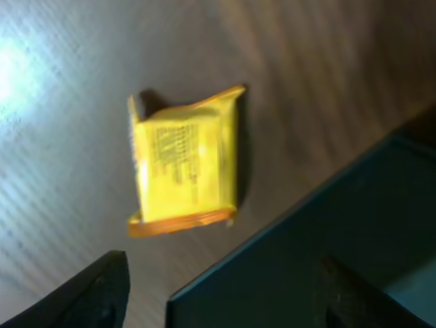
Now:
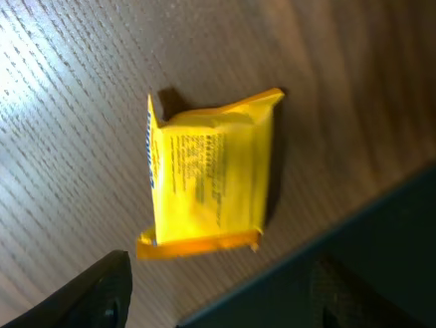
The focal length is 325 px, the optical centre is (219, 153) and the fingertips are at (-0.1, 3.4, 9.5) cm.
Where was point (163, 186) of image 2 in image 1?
[146, 172]
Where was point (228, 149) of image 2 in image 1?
[199, 137]
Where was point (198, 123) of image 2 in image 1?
[173, 117]
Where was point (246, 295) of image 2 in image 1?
[225, 266]
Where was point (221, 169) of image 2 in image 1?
[195, 155]
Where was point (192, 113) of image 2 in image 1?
[169, 110]
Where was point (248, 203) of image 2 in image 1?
[219, 183]
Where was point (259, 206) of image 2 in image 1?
[230, 186]
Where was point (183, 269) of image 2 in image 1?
[169, 246]
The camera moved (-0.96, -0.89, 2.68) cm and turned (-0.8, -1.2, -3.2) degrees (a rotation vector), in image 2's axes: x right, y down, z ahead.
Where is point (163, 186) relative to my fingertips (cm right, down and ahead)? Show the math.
Match in image 1: (146, 172)
Lens distortion: small
With the camera's turn undone = (146, 172) rotated by (0.8, 1.2, 3.2) degrees = (152, 163)
Disparity in y = 163 − 186 = -23 px
Pixels from centre = 163 − 153 = 10 px
Depth = (focal length × move down − pixels from centre × move ahead) / disparity = (325 × (-0.89) − 10 × 2.68) / (-23) = (-289.25 − 26.8) / (-23) = -316.05 / (-23) = 13.7 cm
Right of the camera = (x − centre x) × depth / focal length = (163 − 219) × 13.7 / 325 = -2.4 cm
Down from the camera = (y − centre y) × depth / focal length = (186 − 153) × 13.7 / 325 = 1.4 cm
Offset = (right, down, depth) − fingertips = (-2.4, 1.4, 13.7) − (-0.1, 3.4, 9.5) = (-2.3, -2.0, 4.2) cm
If I closed now, would that point be between the fingertips? no
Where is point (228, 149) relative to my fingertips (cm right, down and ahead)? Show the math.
Match in image 1: (199, 137)
Lens distortion: small
With the camera's turn undone = (199, 137) rotated by (0.8, 1.2, 3.2) degrees = (207, 132)
Disparity in x = 207 − 228 = -21 px
Pixels from centre = 207 − 219 = -12 px
Depth = (focal length × move right − pixels from centre × move ahead) / disparity = (325 × (-0.96) − (-12) × 2.68) / (-21) = (-312 − (-32.16)) / (-21) = -279.84 / (-21) = 13.3 cm
Right of the camera = (x − centre x) × depth / focal length = (228 − 219) × 13.3 / 325 = 0.4 cm
Down from the camera = (y − centre y) × depth / focal length = (149 − 153) × 13.3 / 325 = -0.2 cm
Offset = (right, down, depth) − fingertips = (0.4, -0.2, 13.3) − (-0.1, 3.4, 9.5) = (0.5, -3.6, 3.8) cm
If I closed now, would that point be between the fingertips? no
